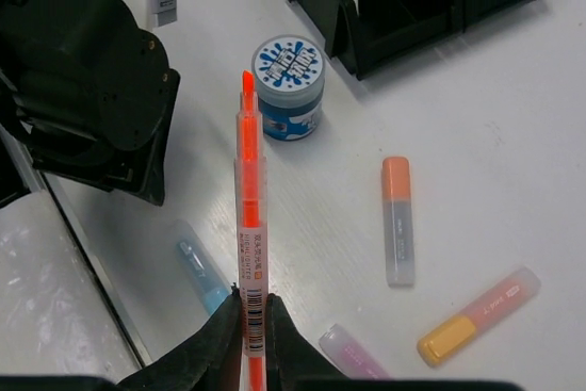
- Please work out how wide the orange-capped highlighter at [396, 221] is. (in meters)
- The orange-capped highlighter at [396, 221]: about 0.024 meters.
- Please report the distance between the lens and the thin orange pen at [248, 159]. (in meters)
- Around 0.129 meters.
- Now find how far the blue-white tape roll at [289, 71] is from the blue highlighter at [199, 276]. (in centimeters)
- approx 18.9 centimeters
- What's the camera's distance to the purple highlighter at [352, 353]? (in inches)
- Its depth is about 13.3 inches.
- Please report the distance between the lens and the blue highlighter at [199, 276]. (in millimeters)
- Its depth is about 357 millimeters.
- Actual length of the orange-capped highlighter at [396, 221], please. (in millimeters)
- 119 millimeters or so.
